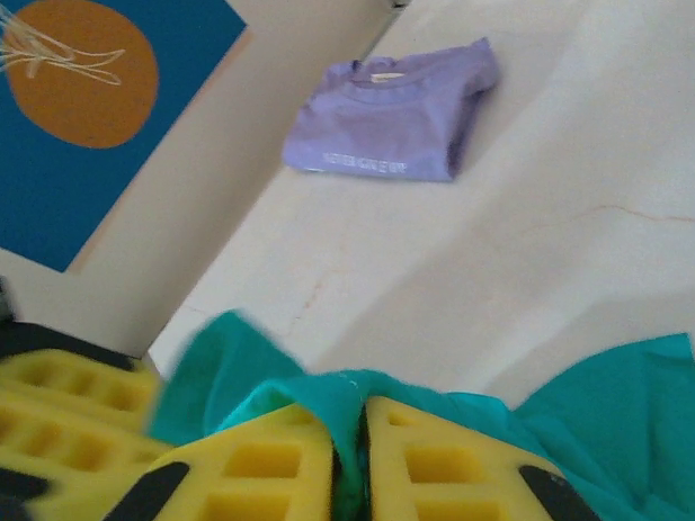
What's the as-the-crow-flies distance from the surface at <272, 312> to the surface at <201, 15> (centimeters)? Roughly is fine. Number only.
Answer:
39
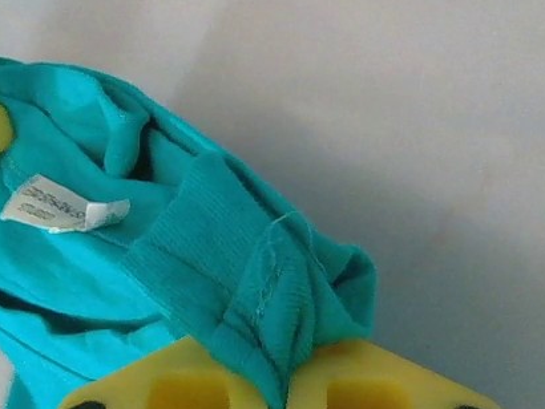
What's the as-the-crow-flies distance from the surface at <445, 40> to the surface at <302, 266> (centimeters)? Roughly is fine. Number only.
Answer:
14
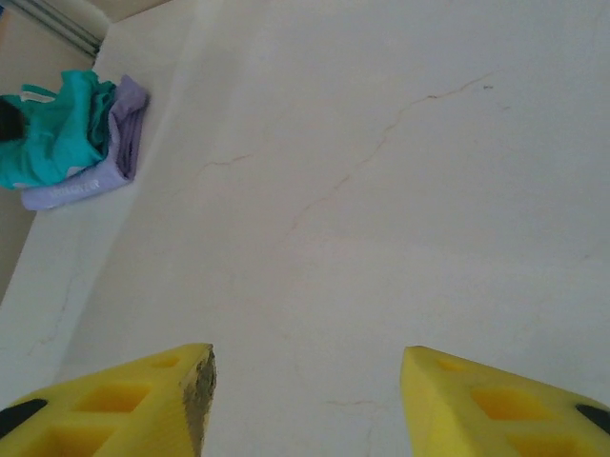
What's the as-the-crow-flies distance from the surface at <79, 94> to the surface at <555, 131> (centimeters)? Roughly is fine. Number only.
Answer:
54
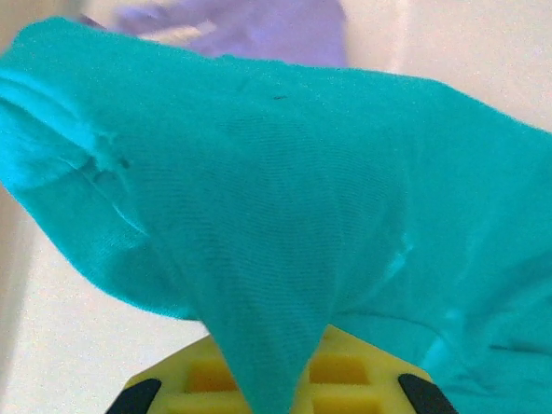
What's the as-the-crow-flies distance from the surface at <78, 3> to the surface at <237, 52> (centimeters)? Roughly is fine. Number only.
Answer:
24
